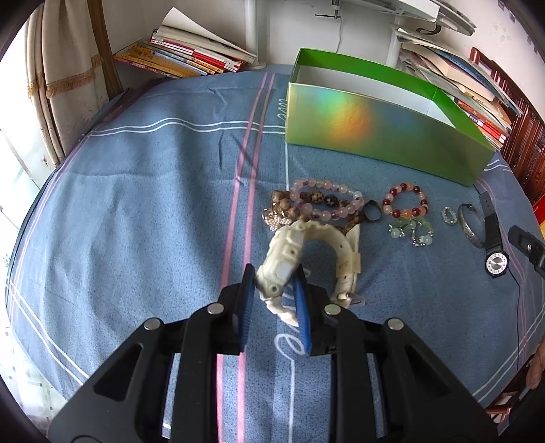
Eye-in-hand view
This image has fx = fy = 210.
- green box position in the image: (375, 130)
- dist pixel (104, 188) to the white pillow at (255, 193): No white pillow in this image.
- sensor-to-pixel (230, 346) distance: 7cm.
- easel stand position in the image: Not in this picture.
